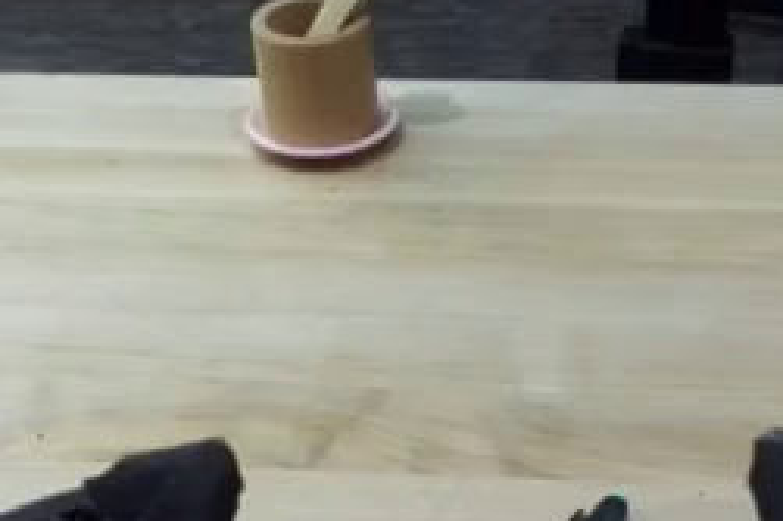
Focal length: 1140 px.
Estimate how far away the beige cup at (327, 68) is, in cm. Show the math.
Physical size ≈ 5.6 cm
Endpoints: (258, 75), (373, 65)
Size in pixels = sqrt((373 - 258)^2 + (75 - 65)^2) = 115 px
Depth = focal length * physical size / size in pixels = 1140 * 5.6 / 115 = 55.5 cm
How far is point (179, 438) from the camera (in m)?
0.417
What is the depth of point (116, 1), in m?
2.975
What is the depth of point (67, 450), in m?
0.413
